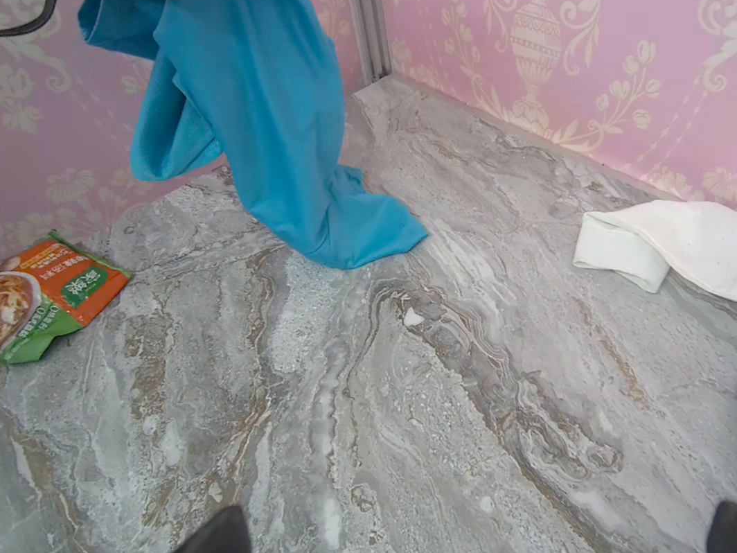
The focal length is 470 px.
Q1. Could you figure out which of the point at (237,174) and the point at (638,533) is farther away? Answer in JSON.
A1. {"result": "point at (237,174)"}

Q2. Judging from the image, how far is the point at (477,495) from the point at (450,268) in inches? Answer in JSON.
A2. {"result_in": 8.7}

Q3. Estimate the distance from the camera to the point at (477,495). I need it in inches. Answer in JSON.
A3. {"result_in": 13.6}

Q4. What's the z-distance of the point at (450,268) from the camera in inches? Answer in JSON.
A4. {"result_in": 19.4}

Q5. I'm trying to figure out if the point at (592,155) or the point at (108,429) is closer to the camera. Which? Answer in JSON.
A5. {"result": "point at (108,429)"}

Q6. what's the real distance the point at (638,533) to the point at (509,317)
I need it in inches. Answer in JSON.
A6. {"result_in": 7.9}

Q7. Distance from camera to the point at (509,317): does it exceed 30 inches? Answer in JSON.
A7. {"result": false}

